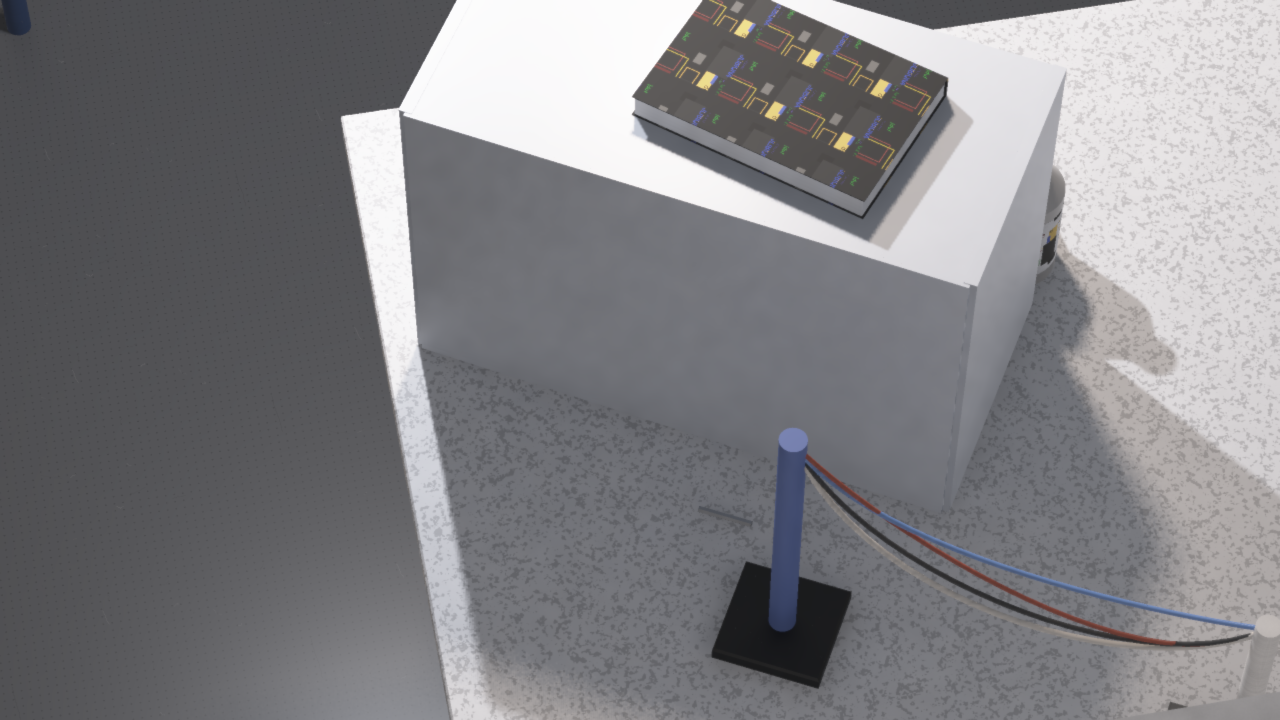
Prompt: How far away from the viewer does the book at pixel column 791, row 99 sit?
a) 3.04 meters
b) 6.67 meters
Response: a

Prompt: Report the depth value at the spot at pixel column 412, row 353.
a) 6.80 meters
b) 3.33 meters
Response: b

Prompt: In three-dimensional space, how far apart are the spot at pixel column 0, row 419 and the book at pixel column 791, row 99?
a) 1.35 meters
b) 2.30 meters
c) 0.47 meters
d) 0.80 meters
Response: a

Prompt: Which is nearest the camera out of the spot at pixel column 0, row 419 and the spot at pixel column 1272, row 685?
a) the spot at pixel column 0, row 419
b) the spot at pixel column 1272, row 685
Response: b

